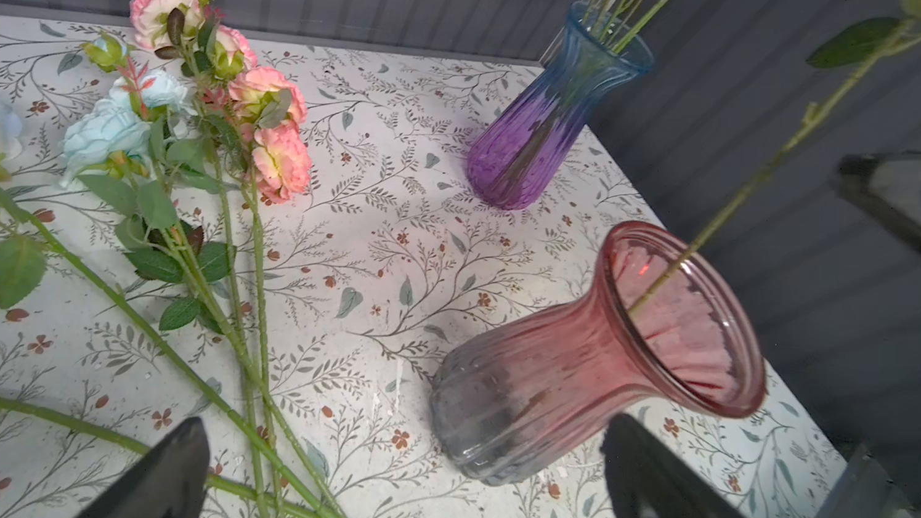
Query: If a horizontal line swept up the image from its bottom edge, which would it touch first, the pink vase located at [581, 376] or the blue-and-purple vase located at [536, 138]?
Result: The pink vase.
Query: Suppose the picture were reflected as in a mirror. Where would the gripper sit relative to the blue-and-purple vase located at [536, 138], right or left?
Result: Right.
